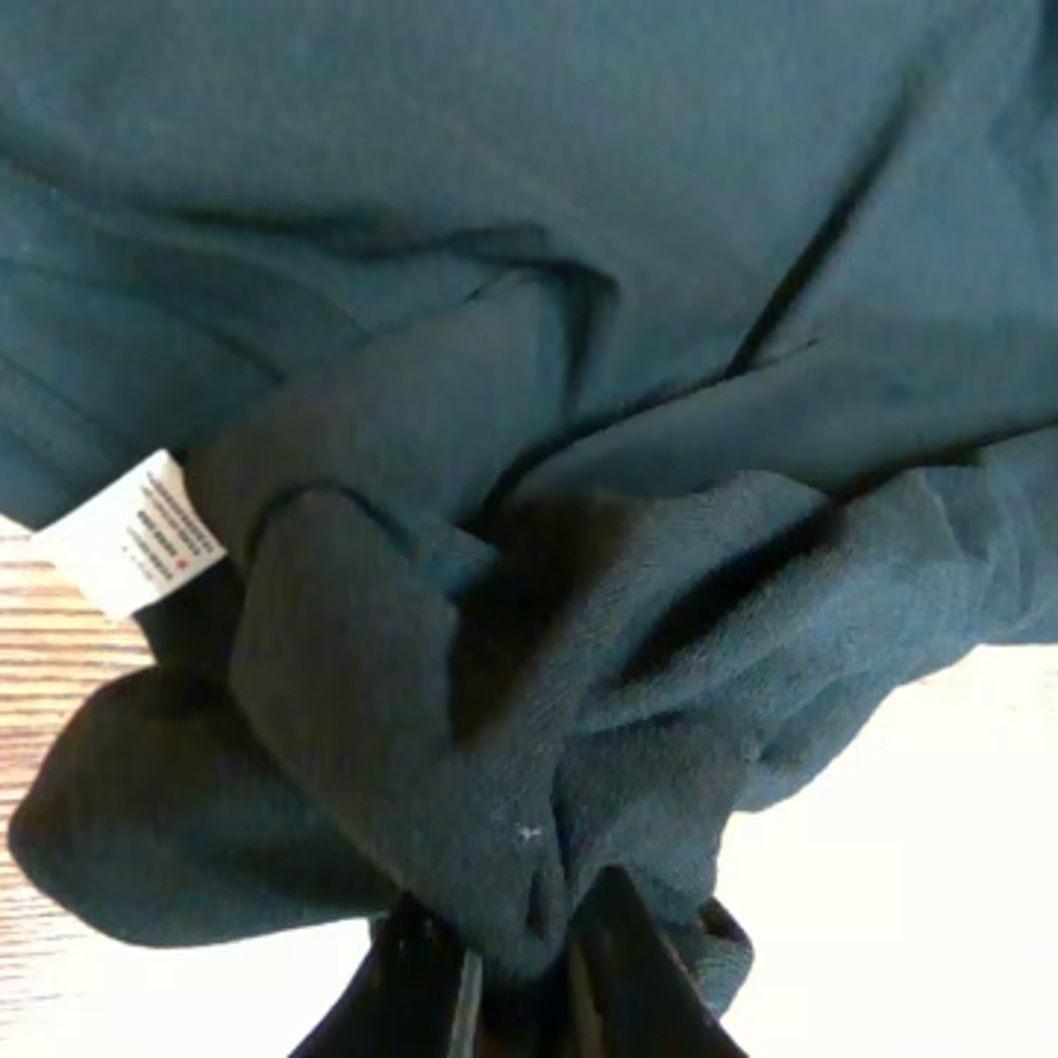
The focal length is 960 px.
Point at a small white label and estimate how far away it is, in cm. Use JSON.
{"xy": [130, 545], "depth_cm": 19.6}
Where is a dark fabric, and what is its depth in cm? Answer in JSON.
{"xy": [733, 354], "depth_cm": 22.4}
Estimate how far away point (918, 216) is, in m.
0.227
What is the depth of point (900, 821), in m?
0.278
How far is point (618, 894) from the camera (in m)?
0.076
